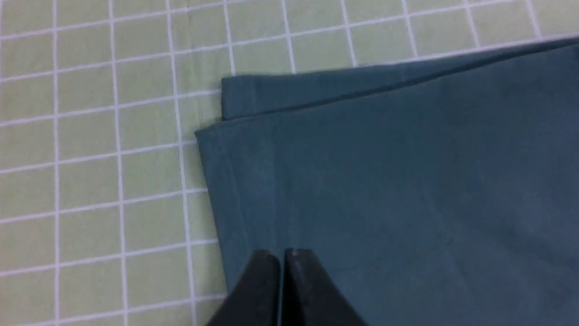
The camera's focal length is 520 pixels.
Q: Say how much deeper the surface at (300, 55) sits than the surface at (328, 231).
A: Approximately 6.0cm
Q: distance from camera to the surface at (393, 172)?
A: Approximately 39.9cm
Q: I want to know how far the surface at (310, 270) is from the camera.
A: Approximately 10.4cm
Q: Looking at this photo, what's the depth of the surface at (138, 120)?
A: Approximately 43.5cm
